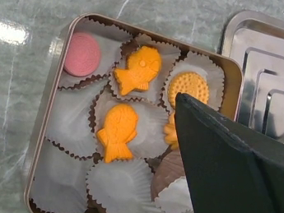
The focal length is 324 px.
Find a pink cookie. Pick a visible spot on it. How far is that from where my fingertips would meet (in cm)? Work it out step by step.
Where the fingertips would meet: at (84, 98), depth ≈ 14.9 cm
Pink cookie: at (80, 53), depth ≈ 31.9 cm
Ahead = object depth − fingertip depth = 31.9 − 14.9 = 17.0 cm
Right of the fingertips ≈ -1.1 cm
Down from the fingertips ≈ -2.3 cm
Straight-line distance = √(ahead² + right² + down²) = √(17.0² + (-1.1)² + (-2.3)²) = 17.2 cm
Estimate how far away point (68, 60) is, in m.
0.31
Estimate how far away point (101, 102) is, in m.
0.32
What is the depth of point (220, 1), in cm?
38.9
